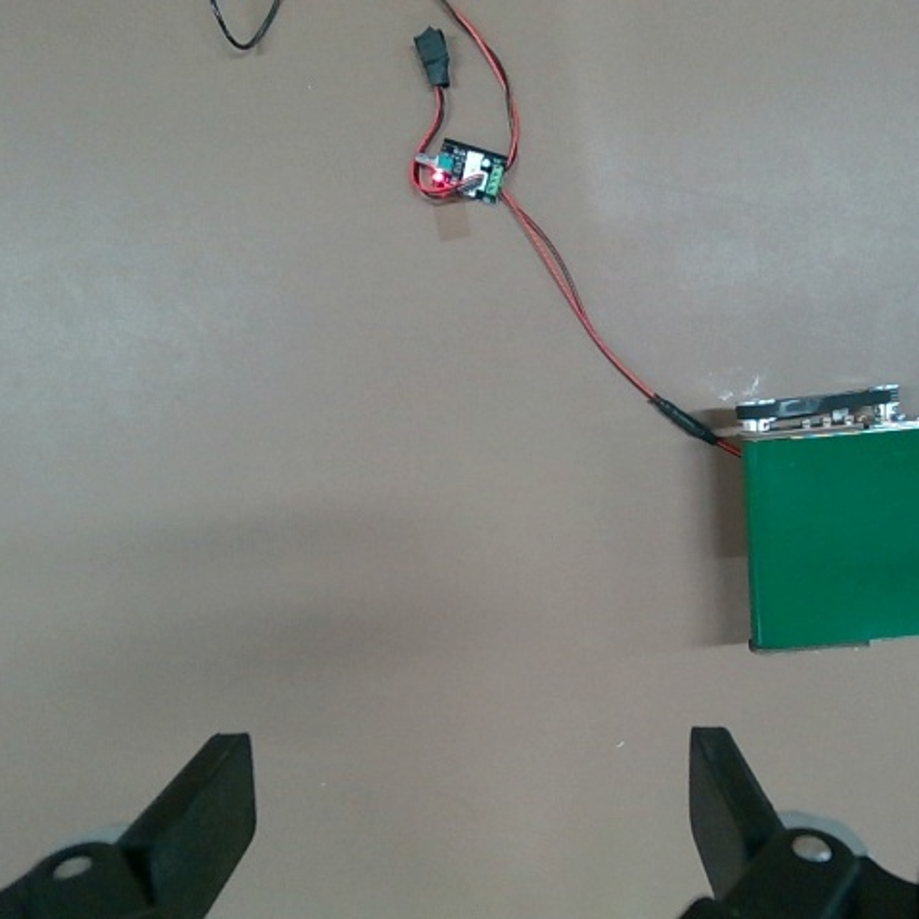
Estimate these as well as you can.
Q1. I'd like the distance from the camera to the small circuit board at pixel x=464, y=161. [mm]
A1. Around 537 mm.

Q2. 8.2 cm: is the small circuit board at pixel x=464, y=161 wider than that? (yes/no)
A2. No.

